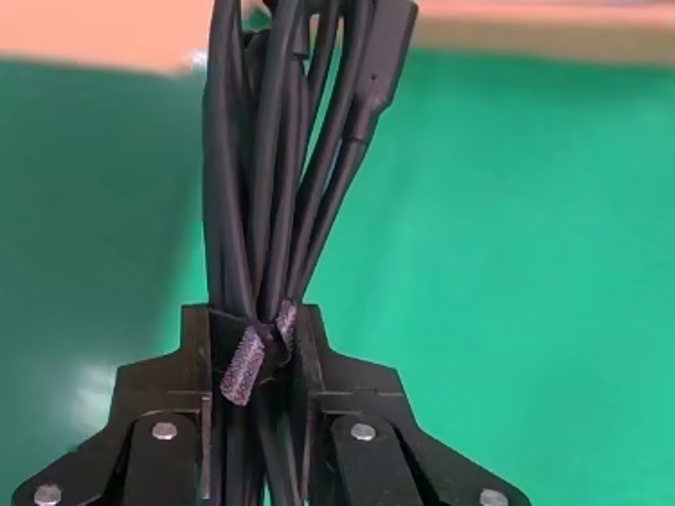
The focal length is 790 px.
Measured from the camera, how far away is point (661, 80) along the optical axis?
33.5 centimetres

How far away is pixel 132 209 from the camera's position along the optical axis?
39.8 cm

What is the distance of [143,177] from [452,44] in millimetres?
160

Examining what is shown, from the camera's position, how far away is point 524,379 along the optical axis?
0.344 metres

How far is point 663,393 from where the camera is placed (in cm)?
32.6

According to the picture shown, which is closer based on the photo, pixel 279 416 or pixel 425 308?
pixel 279 416

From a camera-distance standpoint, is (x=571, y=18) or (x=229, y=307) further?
(x=571, y=18)

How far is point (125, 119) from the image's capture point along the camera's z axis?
0.401 metres

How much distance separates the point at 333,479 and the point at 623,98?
26.8 cm

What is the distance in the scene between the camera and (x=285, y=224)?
149 millimetres

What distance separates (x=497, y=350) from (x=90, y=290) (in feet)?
0.681

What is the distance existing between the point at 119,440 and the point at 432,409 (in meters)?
0.257

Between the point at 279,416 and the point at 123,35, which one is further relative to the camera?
the point at 123,35

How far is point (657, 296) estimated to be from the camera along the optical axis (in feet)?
1.077

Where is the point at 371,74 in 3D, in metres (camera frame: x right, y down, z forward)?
(0.006, -0.033, 0.151)

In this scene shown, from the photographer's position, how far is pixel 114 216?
0.402m

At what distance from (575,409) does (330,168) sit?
0.223 metres

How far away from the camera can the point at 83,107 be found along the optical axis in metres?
0.411

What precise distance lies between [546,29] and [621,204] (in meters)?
0.078

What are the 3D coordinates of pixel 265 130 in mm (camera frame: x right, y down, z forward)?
(-14, -22, 146)

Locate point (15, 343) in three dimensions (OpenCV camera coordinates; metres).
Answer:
(-0.183, 0.051, 0.421)
